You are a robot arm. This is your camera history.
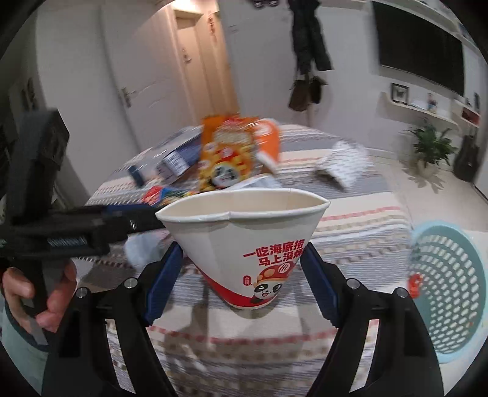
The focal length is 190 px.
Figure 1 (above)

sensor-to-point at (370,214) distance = 19cm
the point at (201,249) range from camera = 9cm
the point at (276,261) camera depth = 10cm
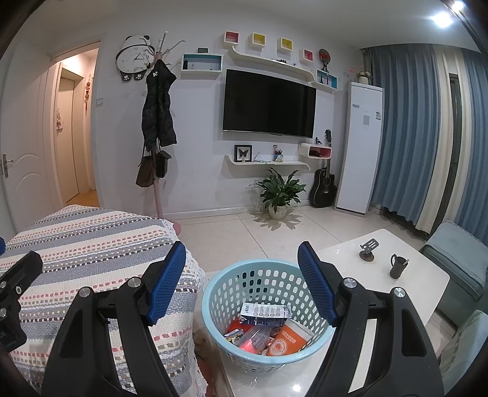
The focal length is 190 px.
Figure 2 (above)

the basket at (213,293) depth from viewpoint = 36cm
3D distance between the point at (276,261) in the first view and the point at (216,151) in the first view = 18cm
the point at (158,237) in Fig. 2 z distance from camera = 38cm
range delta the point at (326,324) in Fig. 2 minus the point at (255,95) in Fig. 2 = -142cm
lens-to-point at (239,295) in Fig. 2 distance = 45cm
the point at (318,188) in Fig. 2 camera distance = 232cm
